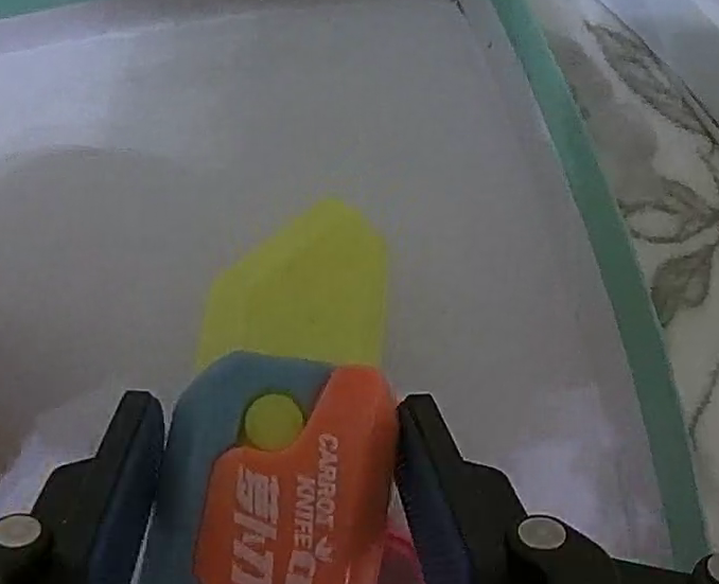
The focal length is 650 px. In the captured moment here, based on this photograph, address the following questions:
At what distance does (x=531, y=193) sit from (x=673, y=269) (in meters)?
0.05

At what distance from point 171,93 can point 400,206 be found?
0.229ft

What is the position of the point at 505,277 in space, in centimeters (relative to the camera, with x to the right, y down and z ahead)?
(3.7, -0.3, 16.5)

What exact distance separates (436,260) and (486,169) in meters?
0.03

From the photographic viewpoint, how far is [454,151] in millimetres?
175

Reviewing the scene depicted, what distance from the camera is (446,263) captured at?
0.539 feet

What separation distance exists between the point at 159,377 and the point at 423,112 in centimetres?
10.0

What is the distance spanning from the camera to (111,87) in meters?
0.17

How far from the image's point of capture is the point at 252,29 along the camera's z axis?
179 mm

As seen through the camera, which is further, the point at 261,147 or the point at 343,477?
the point at 261,147

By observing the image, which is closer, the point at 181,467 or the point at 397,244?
the point at 181,467

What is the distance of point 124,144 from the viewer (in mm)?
162

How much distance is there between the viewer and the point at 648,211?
0.18 meters

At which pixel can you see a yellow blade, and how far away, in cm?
(302, 286), 12.5 cm

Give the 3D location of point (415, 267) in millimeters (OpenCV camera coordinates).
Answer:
(14, -6, 162)

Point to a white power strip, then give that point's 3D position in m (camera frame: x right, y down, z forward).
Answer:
[695,0], at (0.114, -0.092, 0.180)

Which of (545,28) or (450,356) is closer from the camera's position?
(450,356)

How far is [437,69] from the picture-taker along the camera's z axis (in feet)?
0.60

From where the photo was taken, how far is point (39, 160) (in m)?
0.16
